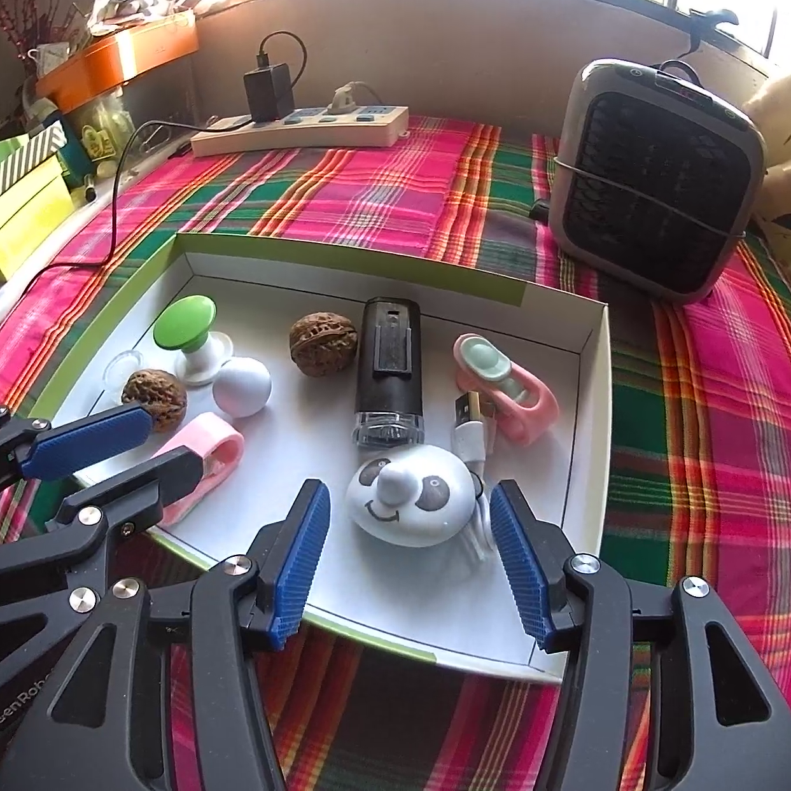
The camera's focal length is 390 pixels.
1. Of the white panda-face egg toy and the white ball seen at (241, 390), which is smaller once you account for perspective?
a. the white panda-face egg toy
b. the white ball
b
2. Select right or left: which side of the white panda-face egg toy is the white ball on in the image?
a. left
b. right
a
